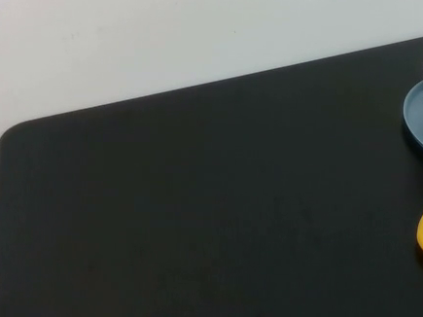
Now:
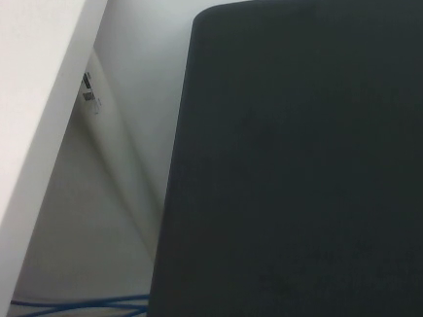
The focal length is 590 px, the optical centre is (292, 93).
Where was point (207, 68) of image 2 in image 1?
[21, 196]
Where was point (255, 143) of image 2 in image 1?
[82, 277]
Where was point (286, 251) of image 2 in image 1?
out of view
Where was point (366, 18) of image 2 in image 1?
[182, 124]
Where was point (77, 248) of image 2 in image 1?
out of view
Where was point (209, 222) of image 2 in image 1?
out of view
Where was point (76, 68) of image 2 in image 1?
out of view
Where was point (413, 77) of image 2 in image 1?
[231, 183]
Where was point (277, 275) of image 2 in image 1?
out of view
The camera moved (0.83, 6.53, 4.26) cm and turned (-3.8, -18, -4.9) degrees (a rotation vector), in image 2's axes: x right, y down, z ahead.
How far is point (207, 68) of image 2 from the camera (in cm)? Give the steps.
Match in image 1: (21, 196)
Lens distortion: small
Corrected for the turn = (21, 196) rotated by (3.8, 18, 4.9) degrees = (219, 135)
Disparity in y = 135 − 68 = 67 px
Pixels from centre = 135 − 93 = 42 px
Depth = (focal length × move down − pixels from centre × move ahead) / disparity = (590 × 6.53 − 42 × 4.26) / 67 = (3852.7 − 178.92) / 67 = 3673.78 / 67 = 54.8 cm
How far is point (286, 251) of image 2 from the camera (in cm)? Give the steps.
Match in image 1: out of view, so can't triangulate
Estimated depth ≈ 39.3 cm
